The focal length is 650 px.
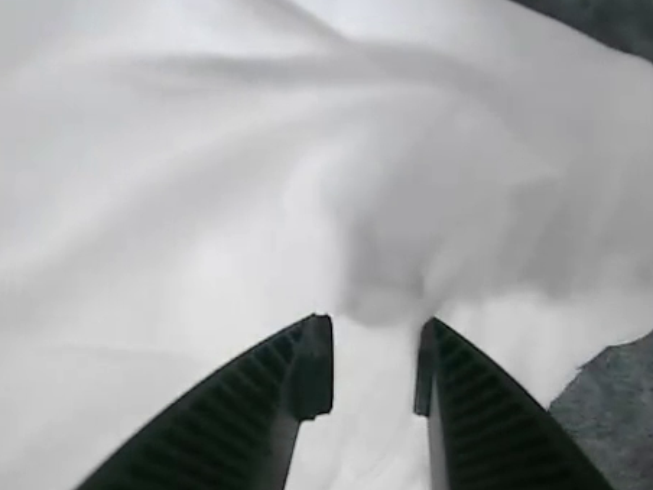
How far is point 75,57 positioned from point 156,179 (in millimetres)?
29

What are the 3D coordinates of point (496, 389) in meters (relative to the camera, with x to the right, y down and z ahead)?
(0.028, 0.024, 0.106)

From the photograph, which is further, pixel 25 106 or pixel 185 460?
pixel 25 106

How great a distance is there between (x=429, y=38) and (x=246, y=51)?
0.036 meters

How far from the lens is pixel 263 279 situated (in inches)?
5.90

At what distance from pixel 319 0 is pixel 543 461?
0.090 meters

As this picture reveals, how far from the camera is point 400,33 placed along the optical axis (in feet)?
0.405

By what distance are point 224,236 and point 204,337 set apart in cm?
2.7

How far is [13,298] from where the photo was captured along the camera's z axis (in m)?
0.158

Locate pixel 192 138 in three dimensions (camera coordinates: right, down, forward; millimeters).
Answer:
(-28, -22, 137)

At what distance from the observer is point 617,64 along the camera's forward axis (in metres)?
0.125

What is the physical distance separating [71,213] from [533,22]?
4.16 inches

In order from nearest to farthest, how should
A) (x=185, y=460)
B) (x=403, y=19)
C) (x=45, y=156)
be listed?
(x=185, y=460) → (x=403, y=19) → (x=45, y=156)

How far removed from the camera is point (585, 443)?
0.180 meters

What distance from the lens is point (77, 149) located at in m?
0.142

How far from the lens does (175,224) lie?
0.147m

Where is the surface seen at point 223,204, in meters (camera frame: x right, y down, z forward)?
(-0.022, -0.009, 0.144)

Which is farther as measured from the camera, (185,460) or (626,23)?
(626,23)

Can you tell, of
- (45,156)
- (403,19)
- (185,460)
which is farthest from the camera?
(45,156)

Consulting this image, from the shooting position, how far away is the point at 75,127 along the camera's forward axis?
14.0 centimetres

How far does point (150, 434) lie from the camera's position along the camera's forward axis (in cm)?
9.6

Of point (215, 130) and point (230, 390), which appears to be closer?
point (230, 390)
